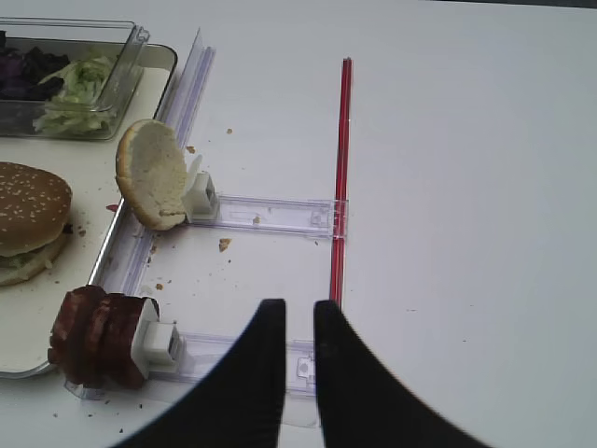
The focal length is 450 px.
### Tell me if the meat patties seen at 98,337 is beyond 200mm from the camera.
Yep

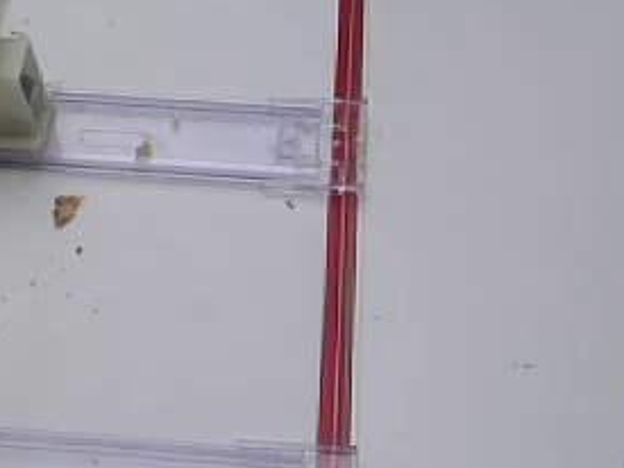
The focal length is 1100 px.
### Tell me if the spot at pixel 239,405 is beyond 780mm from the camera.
Nope

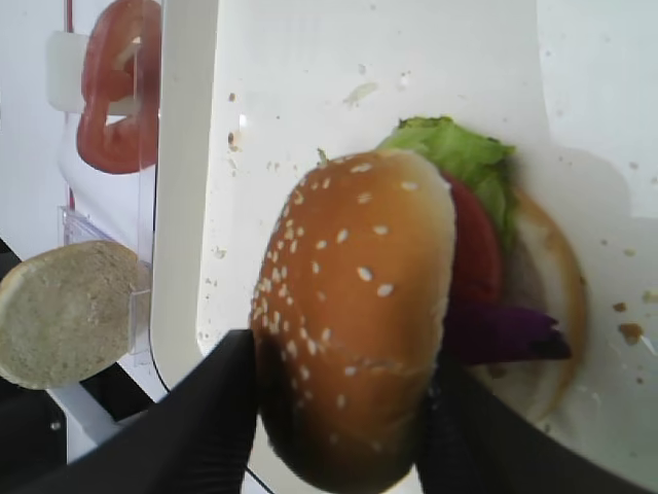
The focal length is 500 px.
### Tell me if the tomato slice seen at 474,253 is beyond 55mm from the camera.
Yep

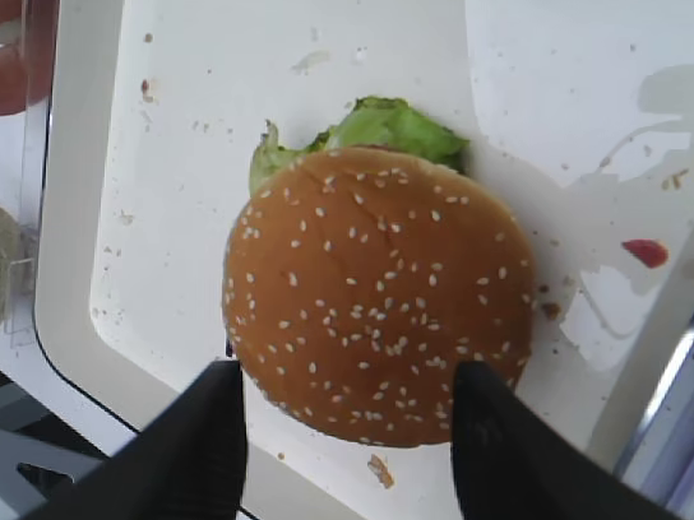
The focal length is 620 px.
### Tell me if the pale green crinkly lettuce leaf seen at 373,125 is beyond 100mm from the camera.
Yep

